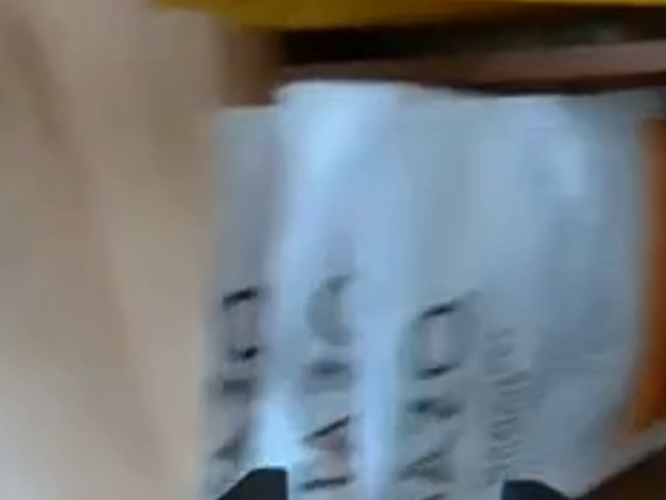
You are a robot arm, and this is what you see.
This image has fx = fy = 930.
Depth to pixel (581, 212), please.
131 mm
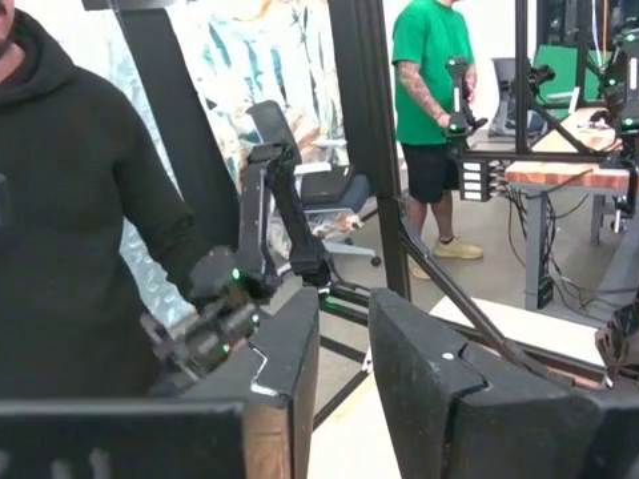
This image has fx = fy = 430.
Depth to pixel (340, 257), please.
2961 mm
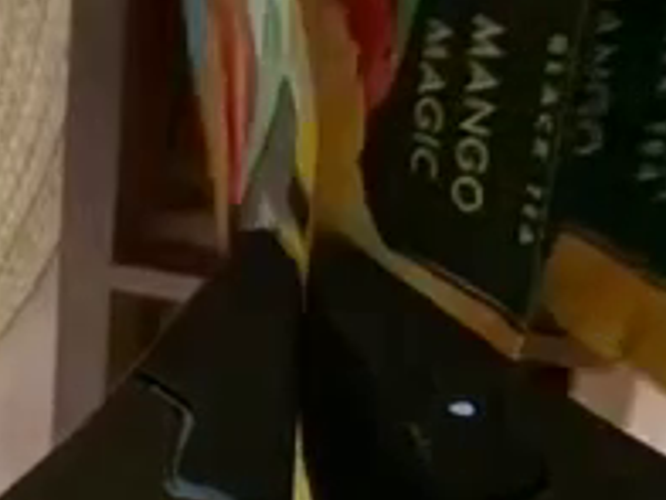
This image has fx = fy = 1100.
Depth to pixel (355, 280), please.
95 mm
